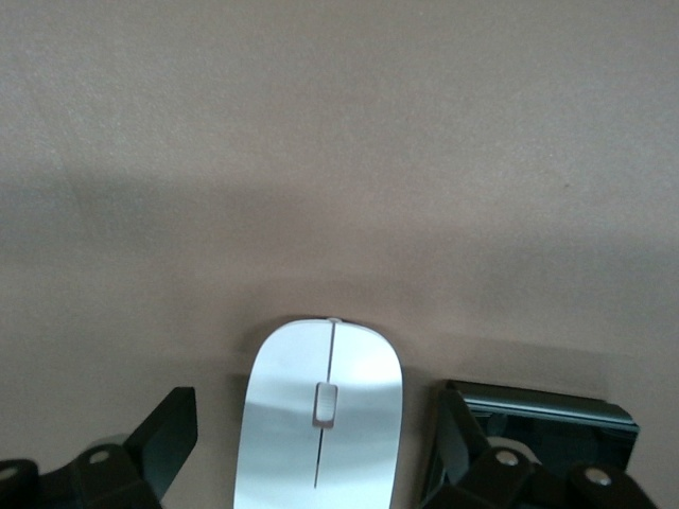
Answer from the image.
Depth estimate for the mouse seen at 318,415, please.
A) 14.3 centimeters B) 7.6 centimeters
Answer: A
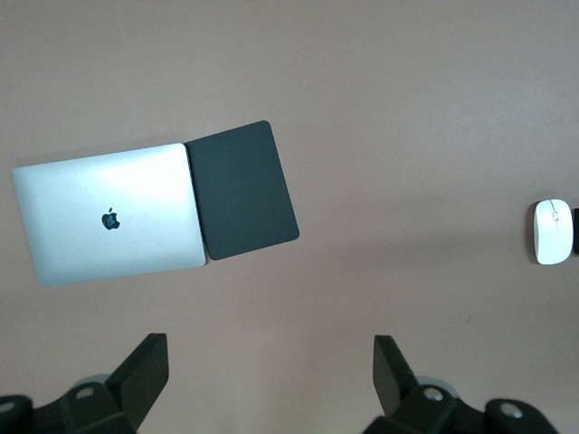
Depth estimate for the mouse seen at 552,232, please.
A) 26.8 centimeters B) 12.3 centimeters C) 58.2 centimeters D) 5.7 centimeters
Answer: C
